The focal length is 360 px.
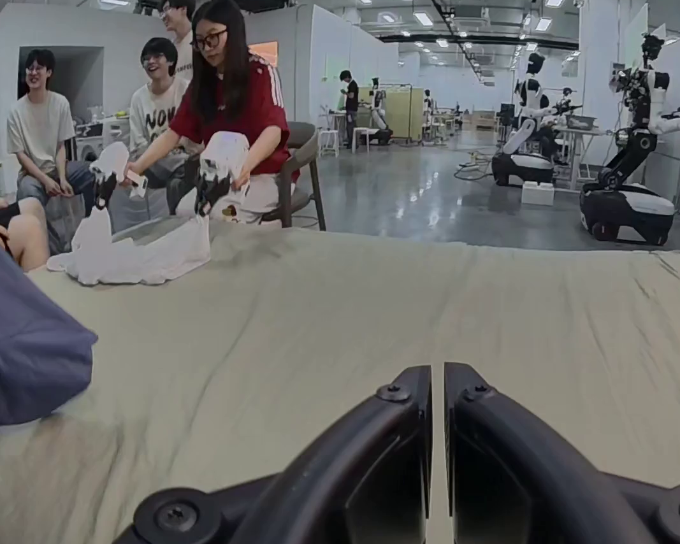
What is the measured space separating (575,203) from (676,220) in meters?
1.02

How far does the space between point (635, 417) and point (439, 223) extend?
2487mm

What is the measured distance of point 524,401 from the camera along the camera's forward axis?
0.41 m

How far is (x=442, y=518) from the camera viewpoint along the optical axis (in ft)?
0.95

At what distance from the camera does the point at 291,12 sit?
19.638 ft

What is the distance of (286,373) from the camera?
1.676ft

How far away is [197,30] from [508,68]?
6.74 metres

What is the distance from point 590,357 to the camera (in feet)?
1.47

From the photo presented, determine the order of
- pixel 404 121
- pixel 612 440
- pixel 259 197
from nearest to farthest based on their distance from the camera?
pixel 612 440
pixel 259 197
pixel 404 121

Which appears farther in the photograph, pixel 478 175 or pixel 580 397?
pixel 478 175

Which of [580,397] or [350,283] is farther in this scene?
[350,283]

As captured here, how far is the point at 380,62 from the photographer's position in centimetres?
682.4

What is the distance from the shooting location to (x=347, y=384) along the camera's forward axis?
19.09 inches

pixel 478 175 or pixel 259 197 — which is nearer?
pixel 259 197

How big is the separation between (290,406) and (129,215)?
8.289ft

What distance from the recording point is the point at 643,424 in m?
0.31

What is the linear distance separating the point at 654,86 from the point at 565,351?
224.4 cm

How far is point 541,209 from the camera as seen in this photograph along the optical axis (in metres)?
2.81

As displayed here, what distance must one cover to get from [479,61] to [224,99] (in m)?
6.63

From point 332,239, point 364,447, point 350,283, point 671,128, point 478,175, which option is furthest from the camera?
point 478,175

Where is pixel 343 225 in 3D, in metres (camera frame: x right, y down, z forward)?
(0.026, -0.366, 2.867)

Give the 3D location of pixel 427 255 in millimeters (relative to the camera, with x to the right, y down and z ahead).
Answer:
(213, -38, 866)

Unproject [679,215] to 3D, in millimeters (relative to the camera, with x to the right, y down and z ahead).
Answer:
(3010, -398, 2213)
